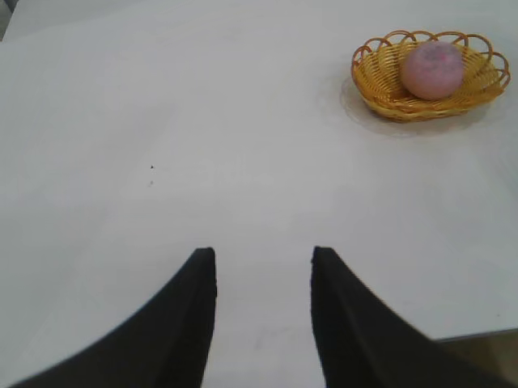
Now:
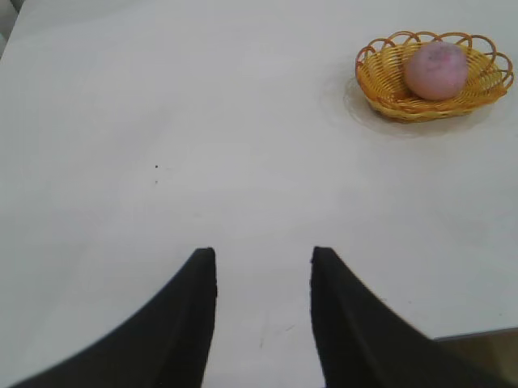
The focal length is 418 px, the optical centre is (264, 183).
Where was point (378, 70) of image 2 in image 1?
[374, 70]
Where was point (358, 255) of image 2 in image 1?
[355, 255]
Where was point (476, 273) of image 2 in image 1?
[473, 273]
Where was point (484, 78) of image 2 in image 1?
[480, 78]
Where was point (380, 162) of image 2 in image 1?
[377, 161]
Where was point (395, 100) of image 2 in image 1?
[391, 100]
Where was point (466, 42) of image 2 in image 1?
[462, 41]
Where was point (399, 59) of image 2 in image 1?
[395, 58]
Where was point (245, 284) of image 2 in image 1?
[242, 285]
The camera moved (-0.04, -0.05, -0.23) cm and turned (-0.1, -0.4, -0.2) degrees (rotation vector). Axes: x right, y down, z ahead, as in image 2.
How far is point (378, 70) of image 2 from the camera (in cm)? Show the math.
In image 1: (374, 70)
Lens distortion: small
Corrected for the turn = (374, 70) rotated by (0.1, 0.4, 0.2) degrees = (378, 69)
Parallax in y = 69 − 70 = -1 px, too small to triangulate
Depth ≈ 46.1 cm
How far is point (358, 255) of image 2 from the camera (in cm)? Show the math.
In image 1: (355, 255)
Lens distortion: small
Corrected for the turn = (355, 255) rotated by (0.1, 0.4, 0.2) degrees = (358, 255)
Parallax in x = 358 − 358 = 0 px, too small to triangulate
Depth ≈ 36.3 cm
